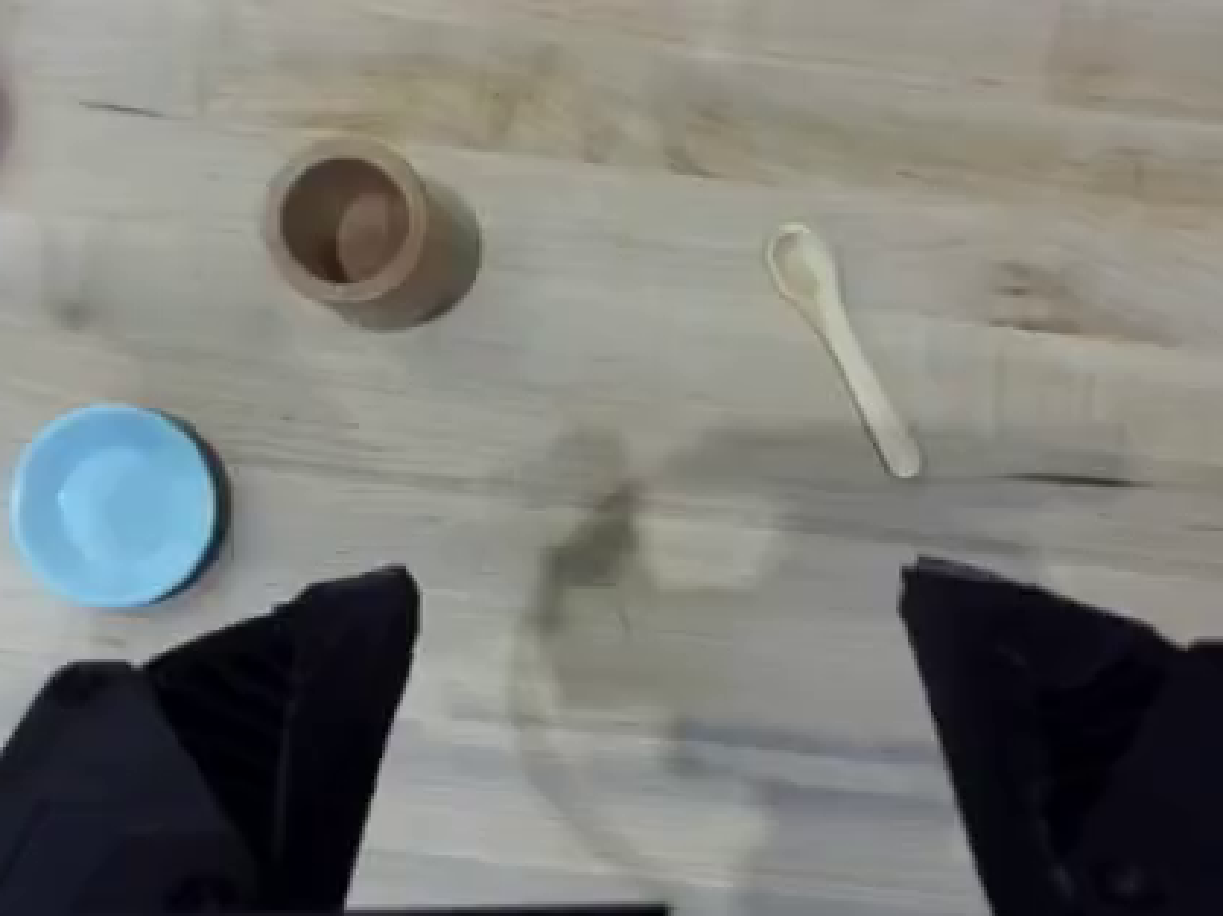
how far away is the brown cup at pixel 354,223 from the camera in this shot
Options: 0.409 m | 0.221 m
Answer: 0.409 m
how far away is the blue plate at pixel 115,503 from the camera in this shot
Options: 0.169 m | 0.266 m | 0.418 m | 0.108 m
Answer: 0.418 m
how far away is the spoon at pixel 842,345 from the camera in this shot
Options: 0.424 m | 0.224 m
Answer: 0.424 m
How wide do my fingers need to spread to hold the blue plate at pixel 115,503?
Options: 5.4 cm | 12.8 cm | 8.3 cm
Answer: 8.3 cm
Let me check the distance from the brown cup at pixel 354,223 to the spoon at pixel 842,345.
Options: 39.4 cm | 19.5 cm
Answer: 19.5 cm
